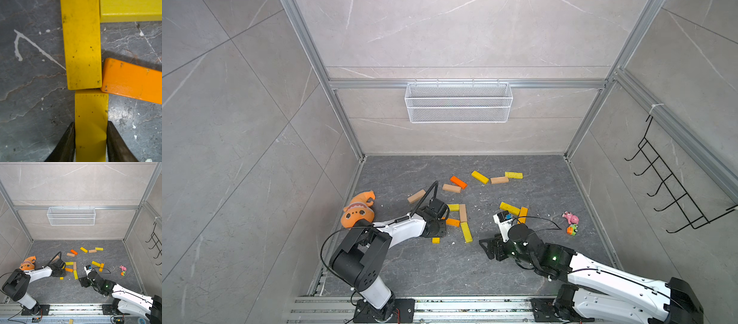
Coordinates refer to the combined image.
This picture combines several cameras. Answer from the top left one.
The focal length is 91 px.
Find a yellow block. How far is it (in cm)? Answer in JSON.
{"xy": [90, 112], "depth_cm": 7.8}
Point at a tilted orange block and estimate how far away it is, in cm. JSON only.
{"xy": [146, 84], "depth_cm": 8.1}
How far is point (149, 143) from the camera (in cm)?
10.6
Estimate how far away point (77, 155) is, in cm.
8.3
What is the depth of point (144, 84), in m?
0.081
